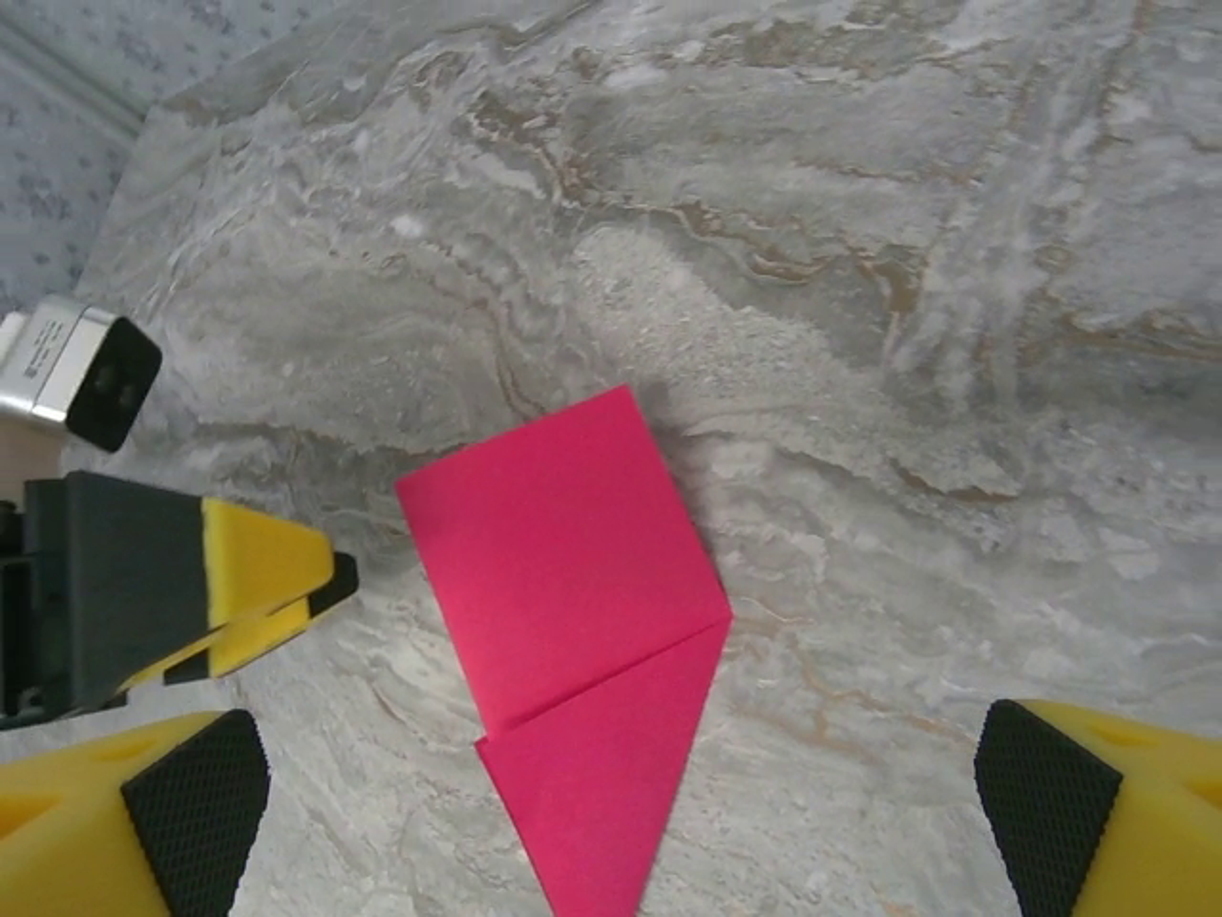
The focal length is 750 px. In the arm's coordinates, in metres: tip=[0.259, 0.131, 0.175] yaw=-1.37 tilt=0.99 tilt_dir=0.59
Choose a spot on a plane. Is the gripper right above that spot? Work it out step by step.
Plane: pixel (575, 575)
Where the gripper would land: (893, 777)
Gap right in the picture ≈ -0.093 m
Gap up in the picture ≈ 0.070 m
Picture right, in the arm's axes = (cos(yaw), sin(yaw)) = (cos(-1.37), sin(-1.37)) = (0.199, -0.980)
Picture up, in the arm's axes = (-sin(yaw), cos(yaw)) = (0.980, 0.199)
Move = gap right × picture right + gap up × picture up = -0.093 × (0.199, -0.980) + 0.070 × (0.980, 0.199) = (0.050, 0.105) m
Goal = tip + move = (0.259, 0.131) + (0.050, 0.105) = (0.309, 0.236) m
Length of the move = √(0.050² + 0.105²) = 0.116 m
Lined up (within 0.02 m)? 0.116 ≥ 0.02, so no
